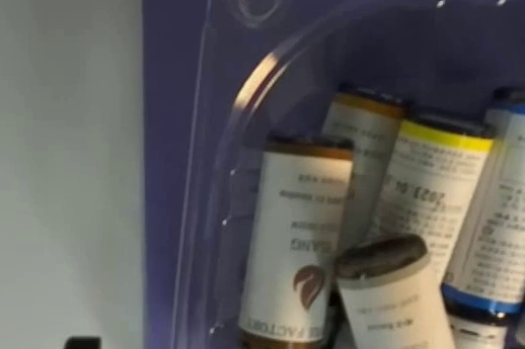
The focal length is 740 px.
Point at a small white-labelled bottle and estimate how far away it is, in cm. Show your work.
Location: (307, 160)
Opposite edges: (247, 267), (330, 281)
Apparent span = sqrt((330 - 247)^2 + (281 - 267)^2) = 84 px
Actual span: about 2.3 cm
Depth = focal length * actual span / apparent span = 740 * 2.3 / 84 = 20.3 cm
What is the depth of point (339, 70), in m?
0.23
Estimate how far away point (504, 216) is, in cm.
20.2
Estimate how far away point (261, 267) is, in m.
0.20
